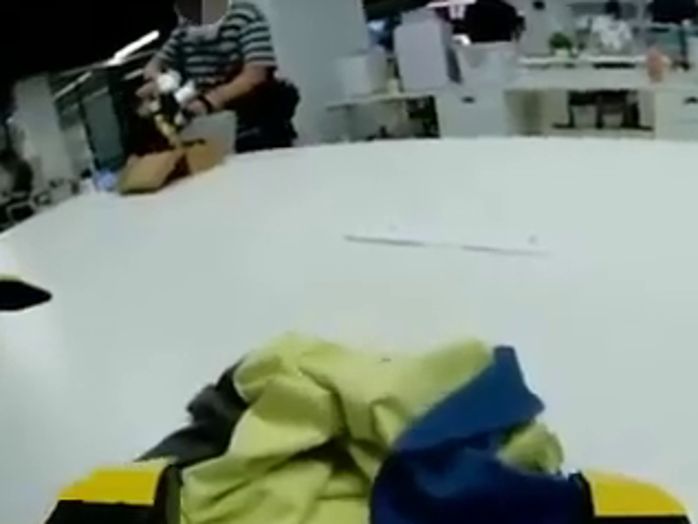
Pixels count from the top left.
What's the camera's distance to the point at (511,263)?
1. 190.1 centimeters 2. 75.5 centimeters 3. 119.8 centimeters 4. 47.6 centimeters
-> 4
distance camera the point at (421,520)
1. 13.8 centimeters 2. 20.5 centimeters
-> 2
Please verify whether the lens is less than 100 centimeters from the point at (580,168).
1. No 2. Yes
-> 2
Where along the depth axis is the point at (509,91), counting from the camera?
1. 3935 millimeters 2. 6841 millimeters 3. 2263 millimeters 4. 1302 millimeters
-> 3
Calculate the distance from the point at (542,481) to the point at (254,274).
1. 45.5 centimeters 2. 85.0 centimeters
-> 1
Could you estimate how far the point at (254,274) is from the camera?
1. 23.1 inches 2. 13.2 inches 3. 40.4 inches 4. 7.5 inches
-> 1
